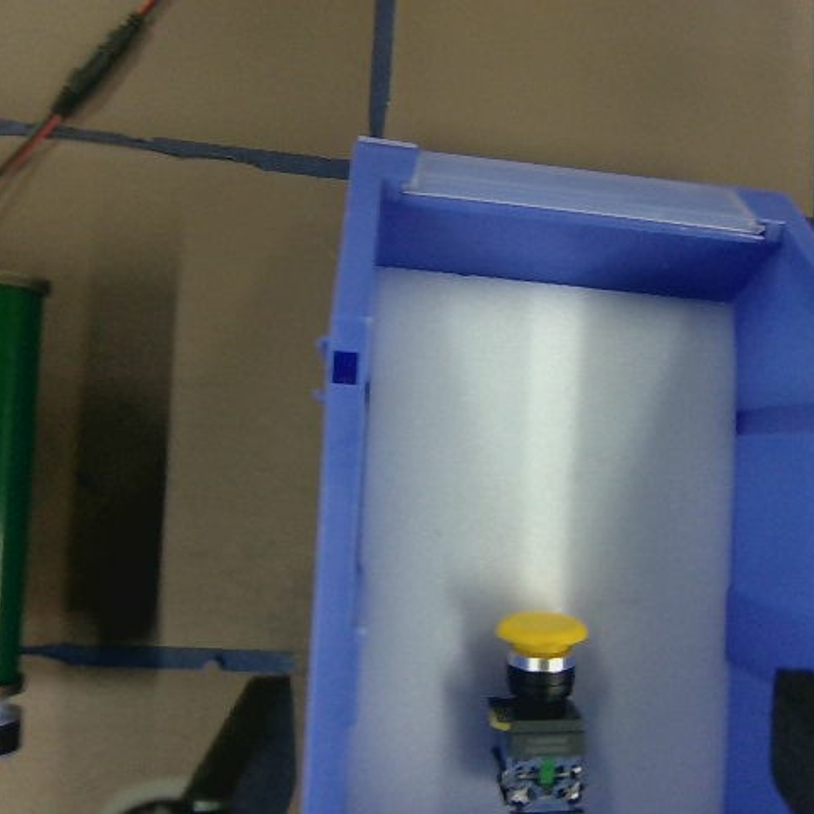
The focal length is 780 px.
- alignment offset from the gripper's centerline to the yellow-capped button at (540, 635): 1.9 cm right, 6.5 cm down
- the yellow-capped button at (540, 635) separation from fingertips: 20.7 cm
